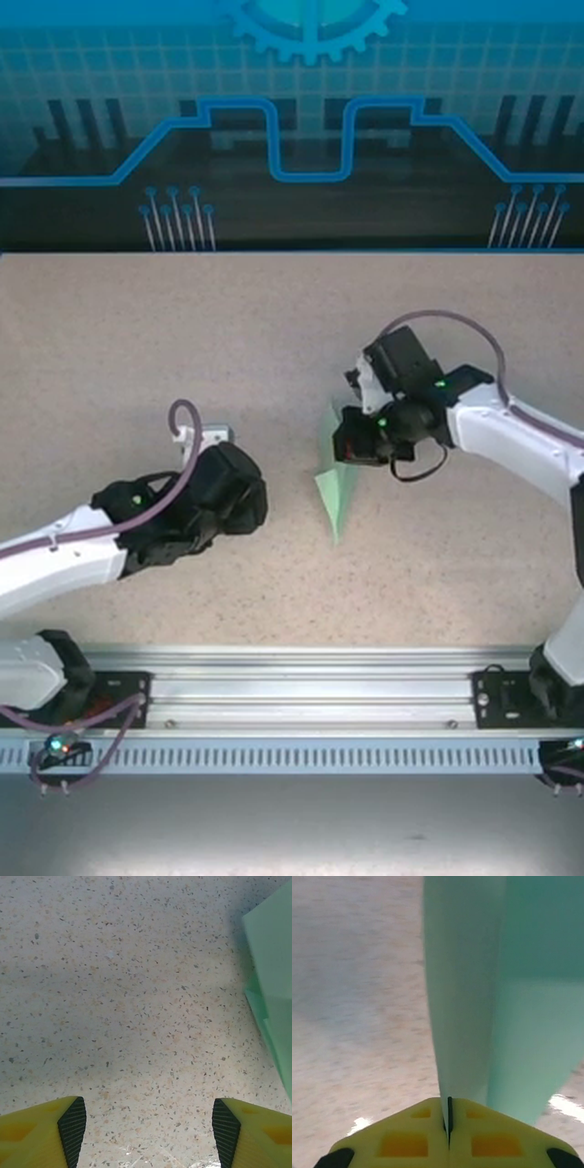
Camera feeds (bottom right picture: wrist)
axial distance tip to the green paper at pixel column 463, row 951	0.11 meters
